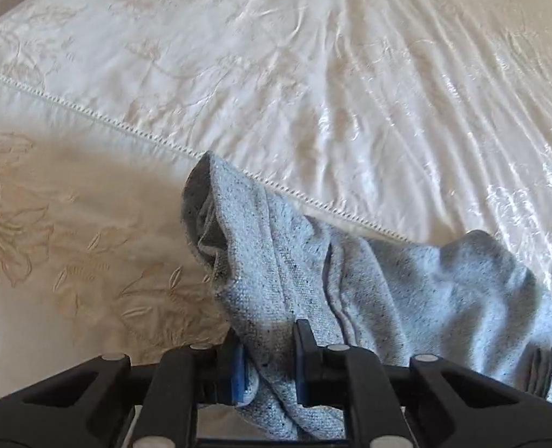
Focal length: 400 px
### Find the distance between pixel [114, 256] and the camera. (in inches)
10.2

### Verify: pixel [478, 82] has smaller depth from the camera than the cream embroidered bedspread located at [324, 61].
No.

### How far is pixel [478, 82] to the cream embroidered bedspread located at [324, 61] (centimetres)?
32.3

